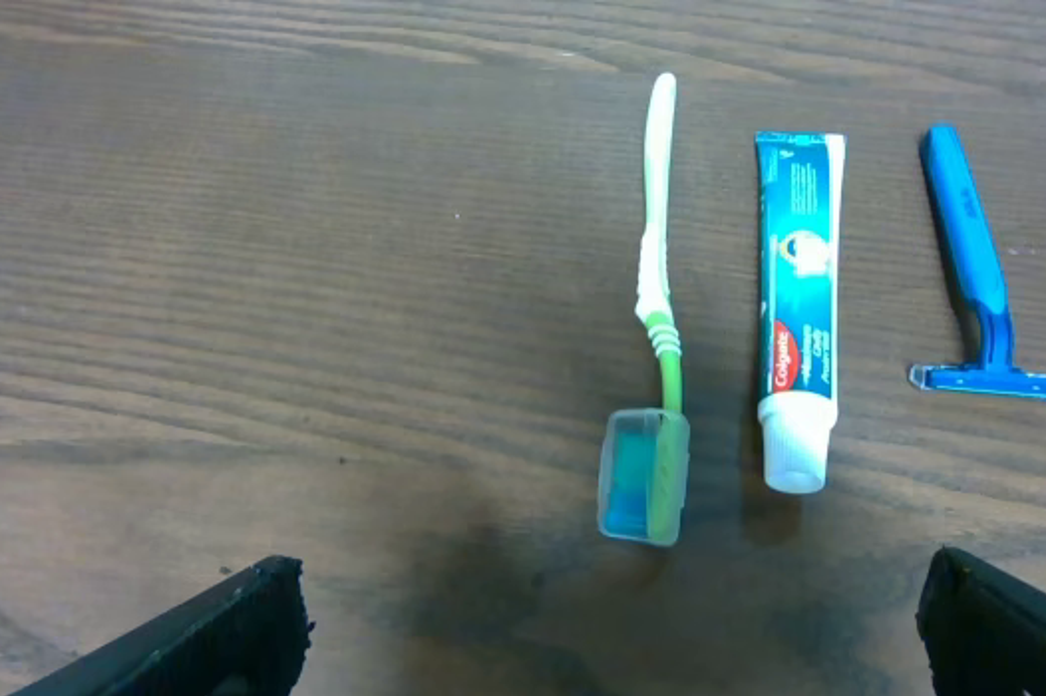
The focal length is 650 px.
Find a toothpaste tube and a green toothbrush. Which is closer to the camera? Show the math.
Toothpaste tube: pixel (800, 158), depth ~ 23.3 cm
Green toothbrush: pixel (649, 434), depth ~ 18.2 cm
Depths: 18.2 < 23.3
Answer: green toothbrush
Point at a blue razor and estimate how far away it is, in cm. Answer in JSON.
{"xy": [989, 376], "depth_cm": 19.3}
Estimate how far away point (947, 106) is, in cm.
26.1
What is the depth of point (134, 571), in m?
0.178
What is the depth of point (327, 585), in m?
0.176
